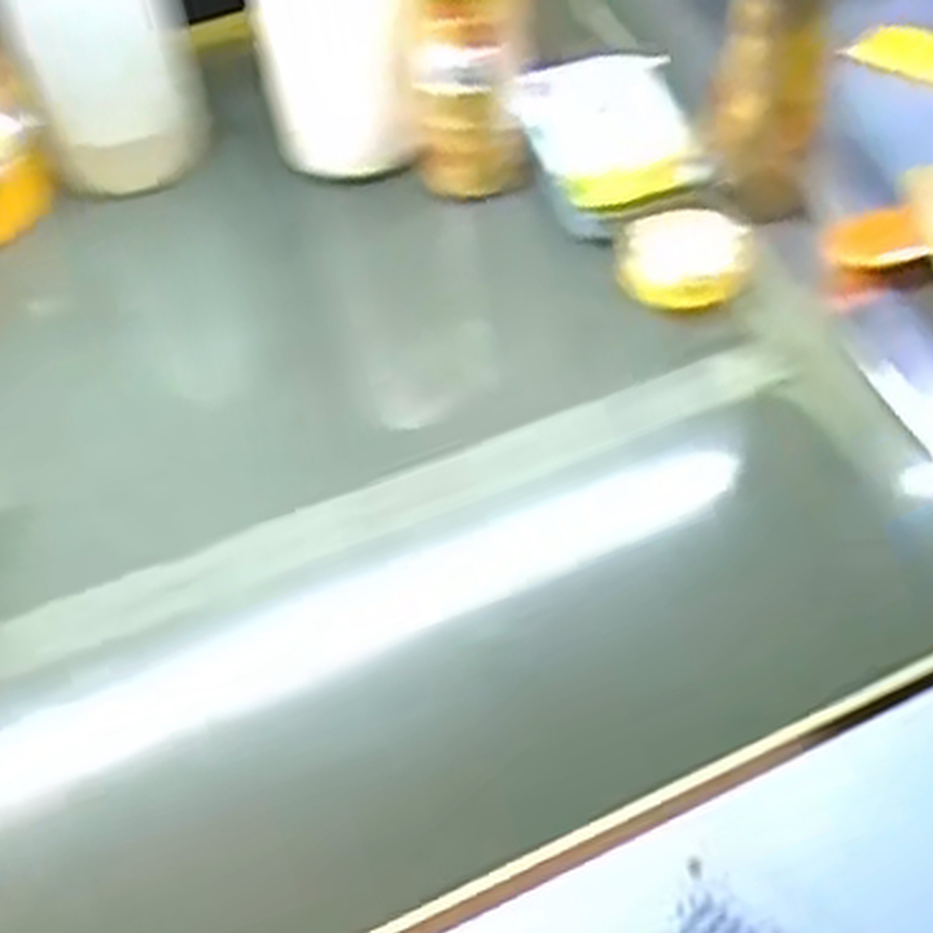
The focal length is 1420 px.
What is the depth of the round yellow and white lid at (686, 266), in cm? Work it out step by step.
Opposite edges: (616, 258), (755, 258)
Actual size ≈ 6.3 cm
Size in the image = 755 - 616 = 139 px
Distance from the camera = focal length · actual size / size in the image = 1420 · 6.3 / 139 = 64.4 cm
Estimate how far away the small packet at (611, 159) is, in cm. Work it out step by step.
Opposite edges: (543, 66), (612, 237)
Actual size ≈ 8.8 cm
Size in the image = √((612 - 543)² + (237 - 66)²) = 184 px
Distance from the camera = focal length · actual size / size in the image = 1420 · 8.8 / 184 = 67.9 cm
